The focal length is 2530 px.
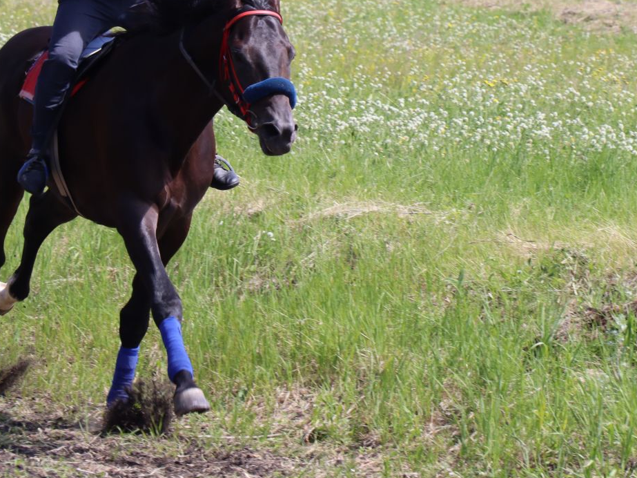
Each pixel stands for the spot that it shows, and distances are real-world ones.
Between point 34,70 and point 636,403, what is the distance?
413 cm

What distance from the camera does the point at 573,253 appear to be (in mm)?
15885

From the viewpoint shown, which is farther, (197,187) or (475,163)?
(475,163)

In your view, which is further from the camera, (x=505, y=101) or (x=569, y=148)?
(x=505, y=101)

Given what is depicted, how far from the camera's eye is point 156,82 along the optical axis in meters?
12.9

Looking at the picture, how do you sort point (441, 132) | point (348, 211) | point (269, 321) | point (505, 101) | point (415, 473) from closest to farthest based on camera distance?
point (415, 473) → point (269, 321) → point (348, 211) → point (441, 132) → point (505, 101)

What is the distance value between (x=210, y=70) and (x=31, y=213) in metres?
2.91

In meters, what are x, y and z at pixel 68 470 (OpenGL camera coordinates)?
(-1.15, -1.07, -11.81)

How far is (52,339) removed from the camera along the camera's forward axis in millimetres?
15545

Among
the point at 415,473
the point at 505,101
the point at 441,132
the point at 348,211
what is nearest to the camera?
the point at 415,473

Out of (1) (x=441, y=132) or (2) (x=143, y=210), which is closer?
(2) (x=143, y=210)

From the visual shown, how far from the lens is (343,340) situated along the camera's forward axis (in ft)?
46.5

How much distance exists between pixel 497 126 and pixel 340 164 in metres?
2.97

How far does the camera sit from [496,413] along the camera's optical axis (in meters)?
12.3

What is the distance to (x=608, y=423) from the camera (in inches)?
468

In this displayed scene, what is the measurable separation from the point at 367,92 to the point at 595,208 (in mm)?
10319

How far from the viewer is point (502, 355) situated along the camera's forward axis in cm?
1325

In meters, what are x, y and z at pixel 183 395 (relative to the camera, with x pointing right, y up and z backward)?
(-0.60, -0.69, -11.25)

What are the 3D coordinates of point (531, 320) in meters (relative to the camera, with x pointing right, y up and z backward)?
(1.20, -0.46, -14.28)

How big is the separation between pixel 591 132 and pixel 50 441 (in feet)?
34.3

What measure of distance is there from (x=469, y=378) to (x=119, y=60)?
250 cm

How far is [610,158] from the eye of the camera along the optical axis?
2034cm

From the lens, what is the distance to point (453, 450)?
12.3 meters
